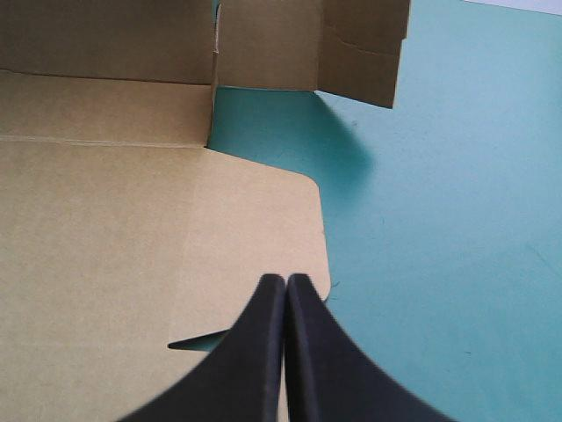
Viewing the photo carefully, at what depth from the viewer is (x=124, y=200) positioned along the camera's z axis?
0.324 metres

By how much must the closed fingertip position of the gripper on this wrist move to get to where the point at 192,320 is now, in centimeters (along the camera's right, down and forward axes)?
(-5.4, 4.6, 14.1)

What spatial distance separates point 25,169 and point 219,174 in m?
0.148

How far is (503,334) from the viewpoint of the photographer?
275mm

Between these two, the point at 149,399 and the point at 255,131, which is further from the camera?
the point at 255,131

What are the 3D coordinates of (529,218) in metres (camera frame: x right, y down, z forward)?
(0.198, 0.022, 0.348)

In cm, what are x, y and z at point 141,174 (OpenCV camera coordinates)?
(-11.0, -1.3, 34.5)

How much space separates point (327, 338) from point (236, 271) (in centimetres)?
20.9

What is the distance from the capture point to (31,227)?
0.300m

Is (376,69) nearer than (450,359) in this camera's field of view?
No

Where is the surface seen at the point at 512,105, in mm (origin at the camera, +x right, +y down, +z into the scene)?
(244, -89, 459)

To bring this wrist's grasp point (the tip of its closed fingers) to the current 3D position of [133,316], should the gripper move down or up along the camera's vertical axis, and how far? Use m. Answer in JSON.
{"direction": "down", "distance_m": 0.043}

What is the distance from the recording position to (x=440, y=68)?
50.4cm

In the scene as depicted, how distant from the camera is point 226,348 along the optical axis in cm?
8.1

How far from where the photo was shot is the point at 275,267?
294mm

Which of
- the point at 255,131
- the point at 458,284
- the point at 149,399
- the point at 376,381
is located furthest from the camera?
the point at 255,131

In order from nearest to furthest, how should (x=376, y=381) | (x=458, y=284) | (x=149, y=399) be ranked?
(x=376, y=381) → (x=149, y=399) → (x=458, y=284)

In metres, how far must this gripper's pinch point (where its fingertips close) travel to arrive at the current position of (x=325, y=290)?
0.169

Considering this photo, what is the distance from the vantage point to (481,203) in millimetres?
355

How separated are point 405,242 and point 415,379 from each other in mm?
100

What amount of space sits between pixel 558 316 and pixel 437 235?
9.1 centimetres

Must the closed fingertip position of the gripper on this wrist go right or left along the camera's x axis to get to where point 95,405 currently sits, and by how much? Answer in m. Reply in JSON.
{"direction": "left", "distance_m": 0.096}

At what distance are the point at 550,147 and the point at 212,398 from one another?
1.462 ft

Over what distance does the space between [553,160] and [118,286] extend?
384 mm

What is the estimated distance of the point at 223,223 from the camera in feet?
1.040

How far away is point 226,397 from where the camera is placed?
0.213 feet
